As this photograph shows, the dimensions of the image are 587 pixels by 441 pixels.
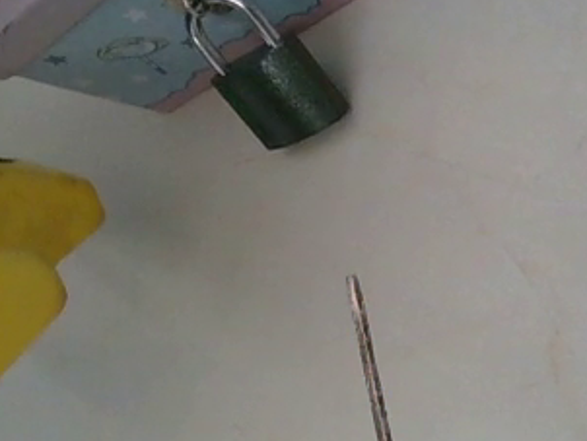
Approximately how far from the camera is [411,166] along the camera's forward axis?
0.21m

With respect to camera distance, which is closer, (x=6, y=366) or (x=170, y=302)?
(x=6, y=366)

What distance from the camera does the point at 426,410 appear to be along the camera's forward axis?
199 millimetres

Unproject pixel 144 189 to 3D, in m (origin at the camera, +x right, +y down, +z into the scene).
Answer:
(-0.056, -0.012, 0.306)

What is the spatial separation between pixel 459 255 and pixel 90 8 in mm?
122

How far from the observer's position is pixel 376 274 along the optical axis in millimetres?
217

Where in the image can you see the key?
(374, 389)

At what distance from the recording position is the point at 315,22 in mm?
245

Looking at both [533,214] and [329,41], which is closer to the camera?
[533,214]

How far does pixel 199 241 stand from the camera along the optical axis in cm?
27.8

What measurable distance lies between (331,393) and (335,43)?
10.7 cm

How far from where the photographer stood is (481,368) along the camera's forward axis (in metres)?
0.19

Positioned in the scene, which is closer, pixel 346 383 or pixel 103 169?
pixel 346 383

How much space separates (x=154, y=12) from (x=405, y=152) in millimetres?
82

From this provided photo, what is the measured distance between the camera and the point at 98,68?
25.5cm

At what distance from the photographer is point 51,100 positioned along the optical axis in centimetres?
37.0

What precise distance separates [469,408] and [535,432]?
1.9 cm

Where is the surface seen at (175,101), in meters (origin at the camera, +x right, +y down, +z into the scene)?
(-0.042, -0.043, 0.290)
